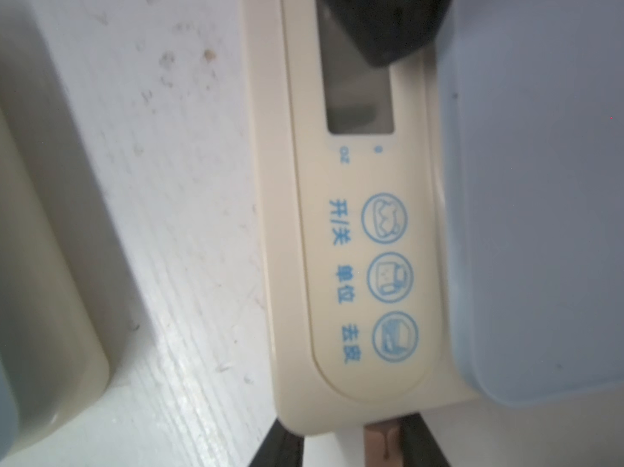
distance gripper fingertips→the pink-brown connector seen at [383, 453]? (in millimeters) 21
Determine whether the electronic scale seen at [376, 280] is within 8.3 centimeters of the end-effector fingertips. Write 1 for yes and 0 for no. 1
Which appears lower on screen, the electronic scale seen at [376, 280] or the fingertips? the fingertips
